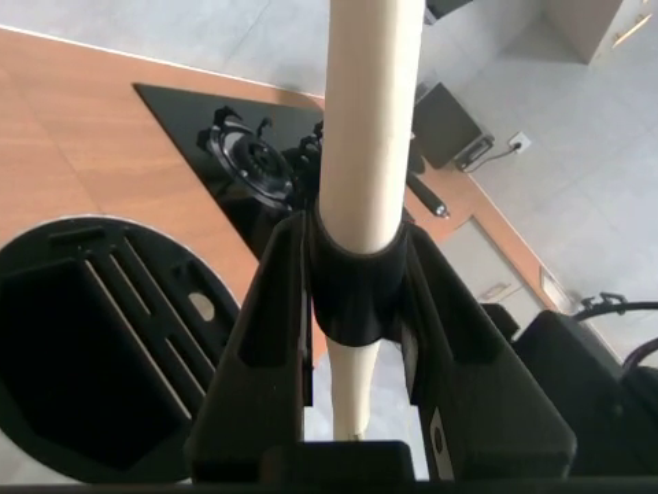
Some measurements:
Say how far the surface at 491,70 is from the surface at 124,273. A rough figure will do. around 2.0 m
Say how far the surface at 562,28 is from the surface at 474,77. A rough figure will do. around 0.4 m
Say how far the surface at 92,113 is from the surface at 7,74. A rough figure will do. around 0.1 m
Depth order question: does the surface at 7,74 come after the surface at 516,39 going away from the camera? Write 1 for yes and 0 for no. 0
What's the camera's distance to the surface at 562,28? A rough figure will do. around 1.7 m
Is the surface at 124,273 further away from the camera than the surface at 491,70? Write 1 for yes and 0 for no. 0
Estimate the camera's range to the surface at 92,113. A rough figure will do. around 0.6 m
